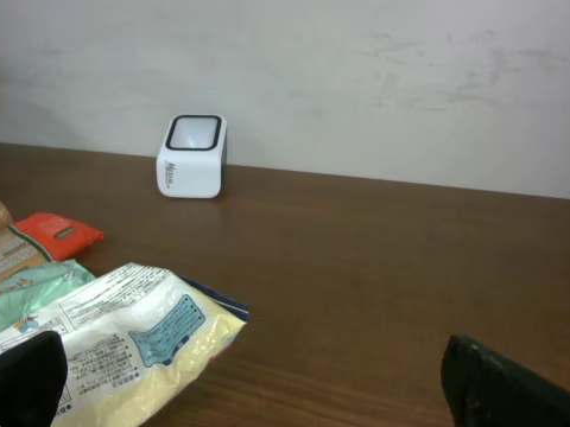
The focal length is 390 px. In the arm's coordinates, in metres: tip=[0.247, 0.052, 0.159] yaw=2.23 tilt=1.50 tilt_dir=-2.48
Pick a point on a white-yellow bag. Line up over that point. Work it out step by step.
White-yellow bag: pixel (143, 324)
Going straight down, the gripper lands: below the picture
Offset right in the picture ≈ -0.086 m
Offset up in the picture ≈ 0.150 m
Picture right, in the arm's axes = (cos(yaw), sin(yaw)) = (cos(2.23), sin(2.23)) = (-0.612, 0.790)
Picture up, in the arm's axes = (-sin(yaw), cos(yaw)) = (-0.790, -0.612)
Move = offset right × picture right + offset up × picture up = -0.086 × (-0.612, 0.790) + 0.150 × (-0.790, -0.612) = (-0.066, -0.160) m
Target = tip + move = (0.247, 0.052) + (-0.066, -0.160) = (0.181, -0.108) m
Distance to move = √((-0.066)² + (-0.160)²) = 0.173 m
Already lined up (within 0.02 m)? 0.173 ≥ 0.02, so no
